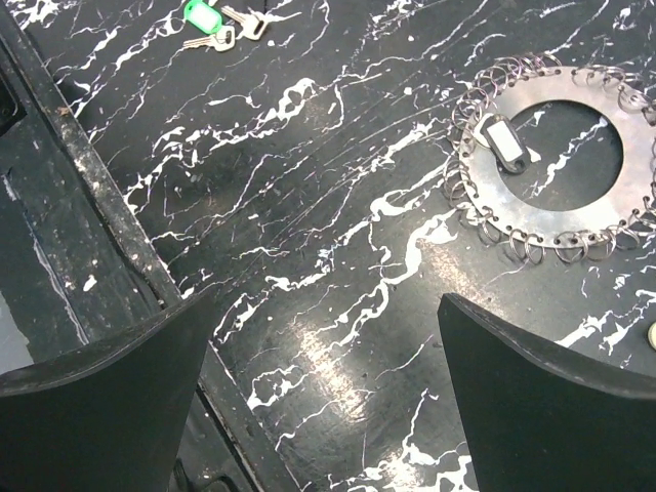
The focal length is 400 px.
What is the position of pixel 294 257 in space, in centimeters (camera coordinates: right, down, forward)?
(-2.8, 0.6, 32.9)

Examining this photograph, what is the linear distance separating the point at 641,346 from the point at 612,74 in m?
0.202

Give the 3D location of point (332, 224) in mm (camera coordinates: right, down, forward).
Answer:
(3, -20, 327)

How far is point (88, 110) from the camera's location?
0.398 metres

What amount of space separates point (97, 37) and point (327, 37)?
0.807ft

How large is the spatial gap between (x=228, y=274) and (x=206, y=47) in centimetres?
22.1

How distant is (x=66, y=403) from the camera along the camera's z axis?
67mm

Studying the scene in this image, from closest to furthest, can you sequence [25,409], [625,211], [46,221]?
1. [25,409]
2. [625,211]
3. [46,221]

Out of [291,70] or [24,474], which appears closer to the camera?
[24,474]

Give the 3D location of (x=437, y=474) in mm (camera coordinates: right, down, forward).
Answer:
(77, 158, 281)

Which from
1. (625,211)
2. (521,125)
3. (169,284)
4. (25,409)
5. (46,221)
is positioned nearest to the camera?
(25,409)

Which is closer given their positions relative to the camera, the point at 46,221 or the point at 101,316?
the point at 101,316

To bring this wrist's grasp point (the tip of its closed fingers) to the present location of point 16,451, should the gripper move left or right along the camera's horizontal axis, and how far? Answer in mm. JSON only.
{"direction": "left", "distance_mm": 44}

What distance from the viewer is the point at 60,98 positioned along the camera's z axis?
411 millimetres

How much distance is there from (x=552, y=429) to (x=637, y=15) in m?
0.370

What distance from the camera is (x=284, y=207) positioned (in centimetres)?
33.8

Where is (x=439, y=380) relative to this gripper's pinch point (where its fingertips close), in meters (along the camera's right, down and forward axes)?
(0.082, 0.075, 0.142)

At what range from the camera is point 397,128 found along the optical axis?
12.98 inches

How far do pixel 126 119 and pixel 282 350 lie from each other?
0.269 metres

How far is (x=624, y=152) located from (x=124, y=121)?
1.402 feet

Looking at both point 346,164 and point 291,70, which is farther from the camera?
point 291,70

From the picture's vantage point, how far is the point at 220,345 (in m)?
0.329

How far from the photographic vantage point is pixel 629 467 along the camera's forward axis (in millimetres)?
59

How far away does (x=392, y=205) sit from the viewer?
32.0 cm

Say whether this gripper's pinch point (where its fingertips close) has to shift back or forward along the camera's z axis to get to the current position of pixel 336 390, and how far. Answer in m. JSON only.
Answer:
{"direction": "forward", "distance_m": 0.155}

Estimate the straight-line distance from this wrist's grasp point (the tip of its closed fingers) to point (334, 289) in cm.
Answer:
16.9

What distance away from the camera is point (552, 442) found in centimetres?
7.5
